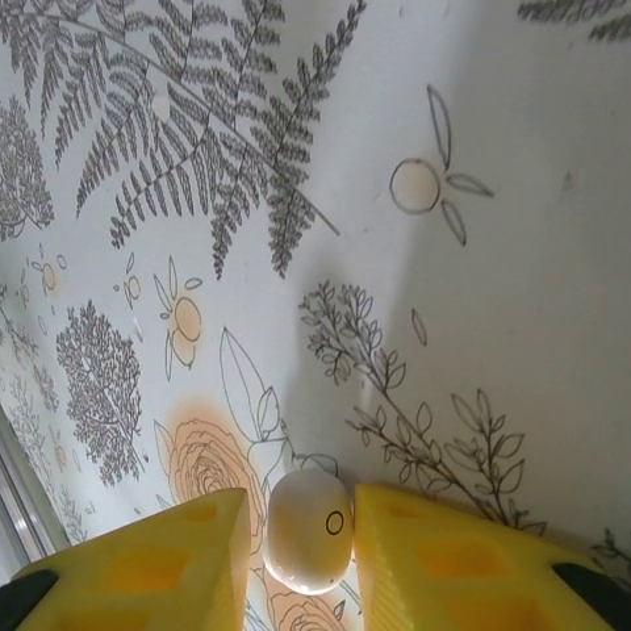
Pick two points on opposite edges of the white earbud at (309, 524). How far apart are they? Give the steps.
Physical span ≈ 2.2 cm
Edge pixels: (304, 594), (314, 468)
Span in the image = √((314 − 304)² + (594 − 468)²) = 126 px
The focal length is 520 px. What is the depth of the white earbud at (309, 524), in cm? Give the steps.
Depth = focal length × physical span / span in the image = 520 × 2.2 / 126 = 9.1 cm
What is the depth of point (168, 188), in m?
0.119
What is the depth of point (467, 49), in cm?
6.8
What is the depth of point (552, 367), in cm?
6.7
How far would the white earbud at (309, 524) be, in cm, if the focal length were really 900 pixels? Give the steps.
Depth = focal length × physical span / span in the image = 900 × 2.2 / 126 = 15.7 cm
